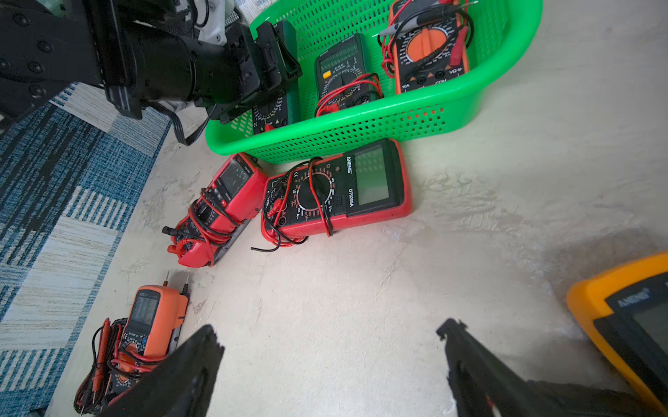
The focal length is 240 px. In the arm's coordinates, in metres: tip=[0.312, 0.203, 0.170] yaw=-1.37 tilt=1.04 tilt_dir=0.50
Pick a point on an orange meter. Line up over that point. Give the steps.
Orange meter: at (430, 47)
Where the gripper would land: (407, 344)
Error right in the image ≈ 0.079 m
Error up in the image ≈ 0.275 m
Image right, in the arm's axes = (cos(yaw), sin(yaw)) = (cos(-1.37), sin(-1.37)) = (0.199, -0.980)
Image up, in the arm's axes = (-sin(yaw), cos(yaw)) = (0.980, 0.199)
Move = error right · image right + error up · image up = 0.079 · (0.199, -0.980) + 0.275 · (0.980, 0.199) = (0.285, -0.023) m
New position = tip + move = (0.312, 0.203) + (0.285, -0.023) = (0.597, 0.180) m
Distance to move = √(0.285² + (-0.023)²) = 0.286 m
Lined up before moving (within 0.02 m)? 0.286 ≥ 0.02, so no
